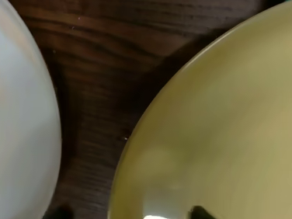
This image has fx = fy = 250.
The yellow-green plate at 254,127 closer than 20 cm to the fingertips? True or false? True
